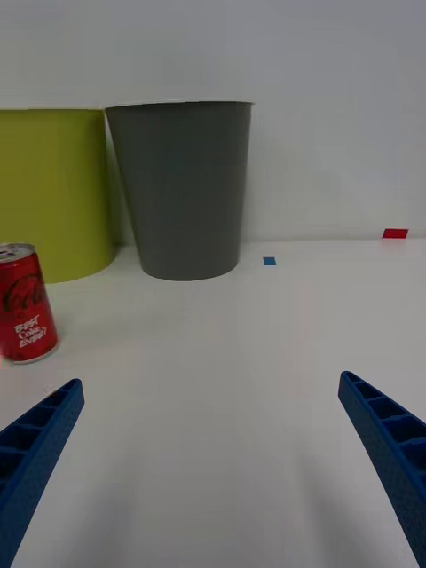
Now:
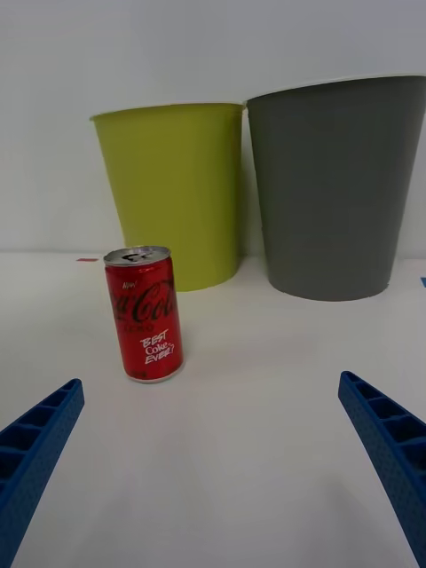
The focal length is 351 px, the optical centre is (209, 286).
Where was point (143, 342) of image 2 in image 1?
[15, 328]
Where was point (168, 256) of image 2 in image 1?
[33, 253]
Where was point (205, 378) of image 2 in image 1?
[77, 353]
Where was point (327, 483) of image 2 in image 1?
[164, 412]
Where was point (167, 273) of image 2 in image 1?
[33, 268]
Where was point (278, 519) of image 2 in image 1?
[125, 440]
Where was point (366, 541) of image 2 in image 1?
[182, 441]
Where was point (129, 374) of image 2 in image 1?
[6, 358]
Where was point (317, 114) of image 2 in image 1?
[162, 128]
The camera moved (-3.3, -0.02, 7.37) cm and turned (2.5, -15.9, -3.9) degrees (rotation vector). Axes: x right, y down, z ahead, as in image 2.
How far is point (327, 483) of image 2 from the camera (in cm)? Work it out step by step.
Match in image 1: (164, 412)
Lens distortion: small
Without the rotation = (164, 412) rotated by (-2.5, 15.9, 3.9) degrees = (253, 430)
Disparity in x = 253 − 327 = -74 px
Pixels from centre = 253 − 209 = 44 px
Depth = (focal length × move right − pixels from centre × move ahead) ÷ disparity = (351 × (-3.3) − 44 × 7.37) ÷ (-74) = (-1158.3 − 324.28) ÷ (-74) = -1482.58 ÷ (-74) = 20.0 cm
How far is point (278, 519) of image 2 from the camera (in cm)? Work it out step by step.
Match in image 1: (125, 440)
Lens distortion: small
Without the rotation = (125, 440) rotated by (-2.5, 15.9, 3.9) degrees = (213, 451)
Disparity in y = 451 − 519 = -68 px
Pixels from centre = 451 − 286 = 165 px
Depth = (focal length × move down − pixels from centre × move ahead) ÷ disparity = (351 × (-0.02) − 165 × 7.37) ÷ (-68) = (-7.02 − 1216.05) ÷ (-68) = -1223.07 ÷ (-68) = 18.0 cm
